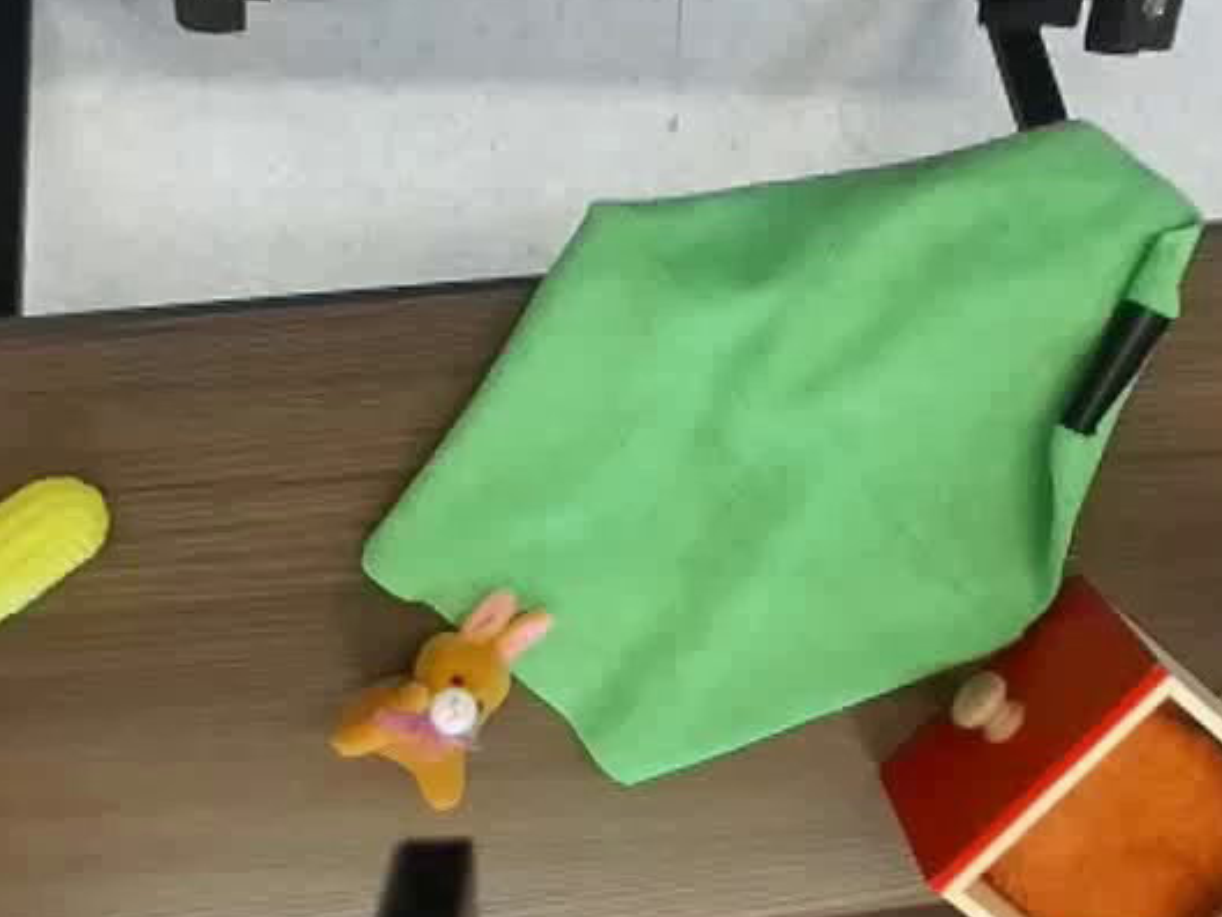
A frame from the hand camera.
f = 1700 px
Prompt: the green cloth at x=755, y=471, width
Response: I'd estimate 213 millimetres.

